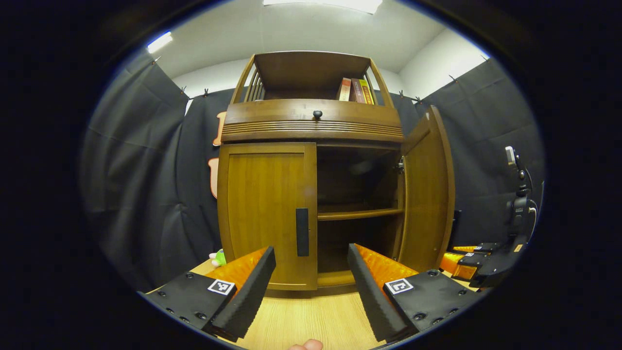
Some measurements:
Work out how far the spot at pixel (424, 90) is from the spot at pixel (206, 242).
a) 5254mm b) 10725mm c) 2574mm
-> c) 2574mm
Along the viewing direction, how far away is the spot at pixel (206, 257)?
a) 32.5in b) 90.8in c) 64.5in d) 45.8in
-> a) 32.5in
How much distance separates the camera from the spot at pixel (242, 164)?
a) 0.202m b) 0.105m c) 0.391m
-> c) 0.391m
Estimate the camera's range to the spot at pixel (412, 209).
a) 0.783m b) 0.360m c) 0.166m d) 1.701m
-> b) 0.360m
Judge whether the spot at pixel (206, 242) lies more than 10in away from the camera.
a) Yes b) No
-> a) Yes
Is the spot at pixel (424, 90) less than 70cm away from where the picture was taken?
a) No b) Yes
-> a) No
